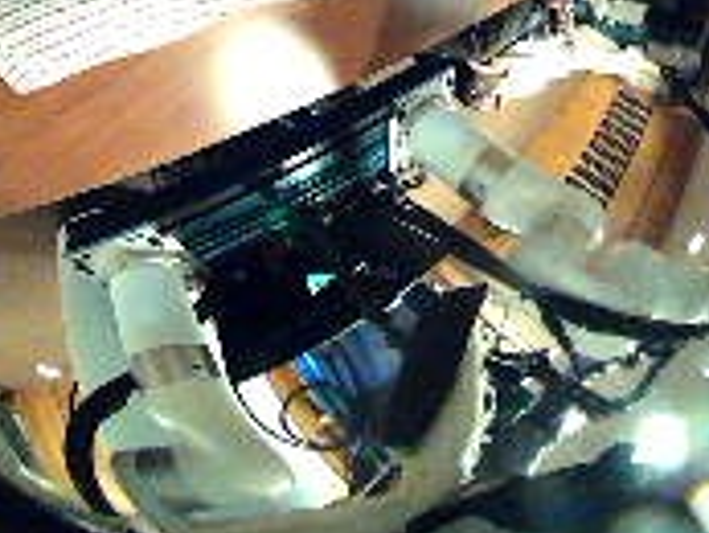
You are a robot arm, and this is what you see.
Where along the depth axis is the surface at column 518, row 190, counting from the camera?
Answer:
15 in
Which object, the surface at column 342, row 133 or the surface at column 383, row 141, has more distance to the camera?
Answer:
the surface at column 383, row 141
the camera and the surface at column 403, row 26 less than 5.2 in apart?
Answer:
no
Which one is less deep in the scene, the surface at column 415, row 92 or the surface at column 227, row 26?
Answer:
the surface at column 227, row 26
Estimate the camera's range to the surface at column 129, row 59.
Answer:
5 in
What's the distance between the surface at column 518, row 190 and the surface at column 383, row 141?
Answer:
8 in
